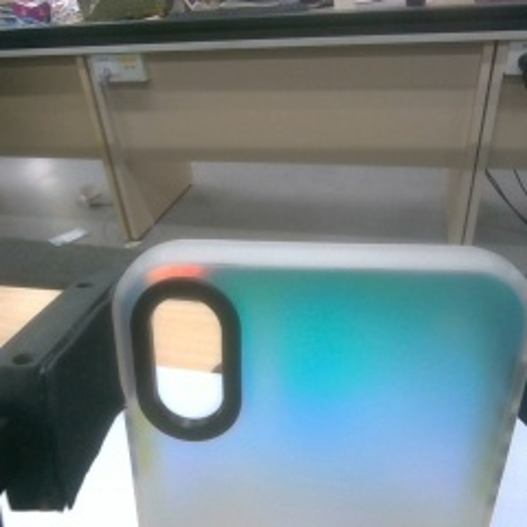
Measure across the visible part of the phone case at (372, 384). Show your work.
True size ≈ 6.3 cm
Edge pixels: (124, 384), (523, 384)
Apparent size = 523 - 124 = 399 px
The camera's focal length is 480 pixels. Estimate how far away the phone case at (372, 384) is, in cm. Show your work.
Depth = focal length × true size / apparent size = 480 × 6.3 / 399 = 7.6 cm
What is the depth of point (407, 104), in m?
1.361
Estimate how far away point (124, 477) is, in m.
0.259
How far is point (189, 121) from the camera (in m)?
1.513
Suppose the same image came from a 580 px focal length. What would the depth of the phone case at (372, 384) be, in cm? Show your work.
Depth = focal length × true size / apparent size = 580 × 6.3 / 399 = 9.2 cm
